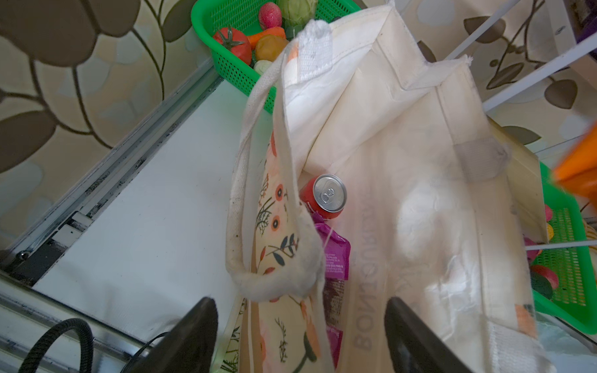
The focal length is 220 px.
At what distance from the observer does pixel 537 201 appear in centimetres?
39.9

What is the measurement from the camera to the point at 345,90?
0.848 feet

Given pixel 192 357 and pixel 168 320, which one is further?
pixel 168 320

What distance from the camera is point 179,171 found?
36.6cm

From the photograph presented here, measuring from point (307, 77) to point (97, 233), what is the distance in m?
0.338

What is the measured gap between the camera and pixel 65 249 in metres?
0.300

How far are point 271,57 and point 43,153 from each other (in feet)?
1.223

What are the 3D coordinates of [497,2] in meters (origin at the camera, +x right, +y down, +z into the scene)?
(0.404, -0.350, 0.437)

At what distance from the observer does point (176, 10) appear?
34.8cm

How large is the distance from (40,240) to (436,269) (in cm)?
48.8

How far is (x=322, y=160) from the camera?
37.0 centimetres

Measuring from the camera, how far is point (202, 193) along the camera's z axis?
36.7 centimetres

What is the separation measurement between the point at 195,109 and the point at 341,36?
1.076 feet

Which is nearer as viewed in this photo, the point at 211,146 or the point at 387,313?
the point at 387,313

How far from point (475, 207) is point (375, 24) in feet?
0.597

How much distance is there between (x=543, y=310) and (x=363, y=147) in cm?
51.6

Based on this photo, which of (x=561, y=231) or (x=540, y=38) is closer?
(x=540, y=38)

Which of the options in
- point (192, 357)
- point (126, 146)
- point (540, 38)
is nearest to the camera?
point (192, 357)

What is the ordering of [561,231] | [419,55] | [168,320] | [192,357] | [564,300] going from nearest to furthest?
[192,357] → [419,55] → [168,320] → [564,300] → [561,231]

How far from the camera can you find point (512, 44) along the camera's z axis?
1.549ft

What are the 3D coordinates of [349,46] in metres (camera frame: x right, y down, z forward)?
(0.047, -0.120, 0.201)

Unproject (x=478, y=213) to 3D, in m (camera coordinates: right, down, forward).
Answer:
(0.164, 0.023, 0.197)

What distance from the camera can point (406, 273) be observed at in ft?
0.807
